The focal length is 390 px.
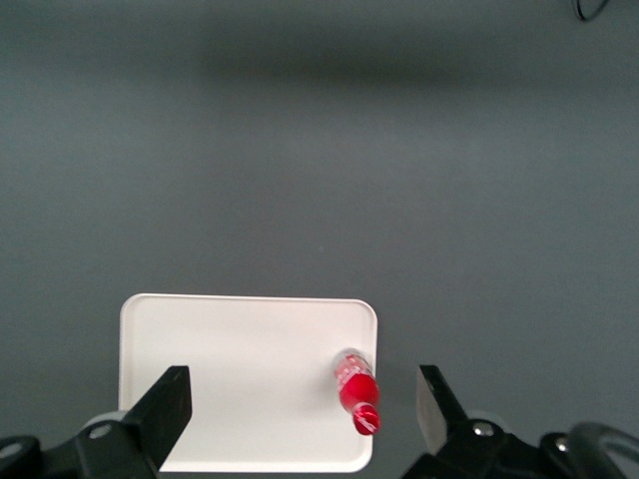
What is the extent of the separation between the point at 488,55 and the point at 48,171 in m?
0.69

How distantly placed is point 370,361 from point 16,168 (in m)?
0.60

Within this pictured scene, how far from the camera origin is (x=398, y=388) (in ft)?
1.95

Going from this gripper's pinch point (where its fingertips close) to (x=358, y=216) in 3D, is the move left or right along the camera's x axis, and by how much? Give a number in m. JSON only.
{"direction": "right", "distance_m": 0.063}

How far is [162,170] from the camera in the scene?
1.878ft

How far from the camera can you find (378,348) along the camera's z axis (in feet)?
1.94

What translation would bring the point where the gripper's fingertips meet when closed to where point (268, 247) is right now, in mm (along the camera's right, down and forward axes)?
(-75, -41, 426)

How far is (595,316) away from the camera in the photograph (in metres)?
0.61

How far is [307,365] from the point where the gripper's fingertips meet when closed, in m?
0.45

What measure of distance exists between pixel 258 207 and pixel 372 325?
251 mm

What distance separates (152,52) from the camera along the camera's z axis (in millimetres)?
569

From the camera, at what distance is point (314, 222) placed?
1.917 ft

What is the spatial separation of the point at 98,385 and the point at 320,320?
0.35m

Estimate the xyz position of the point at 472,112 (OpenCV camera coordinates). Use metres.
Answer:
(0.231, -0.199, 0.596)

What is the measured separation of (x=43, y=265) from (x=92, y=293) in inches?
3.25

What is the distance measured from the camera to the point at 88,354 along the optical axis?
57.0 centimetres

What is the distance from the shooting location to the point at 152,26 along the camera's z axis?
568mm

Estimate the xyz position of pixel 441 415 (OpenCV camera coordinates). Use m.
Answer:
(0.032, 0.047, 0.102)

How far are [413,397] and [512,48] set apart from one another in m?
0.57

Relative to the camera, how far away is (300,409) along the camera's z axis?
583 millimetres

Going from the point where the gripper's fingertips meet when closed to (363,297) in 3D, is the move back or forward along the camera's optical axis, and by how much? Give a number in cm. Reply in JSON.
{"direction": "forward", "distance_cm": 43.4}

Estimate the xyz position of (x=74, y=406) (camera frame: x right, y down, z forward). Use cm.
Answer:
(-37.4, 25.0, 57.0)

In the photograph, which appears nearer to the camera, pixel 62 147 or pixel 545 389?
pixel 62 147
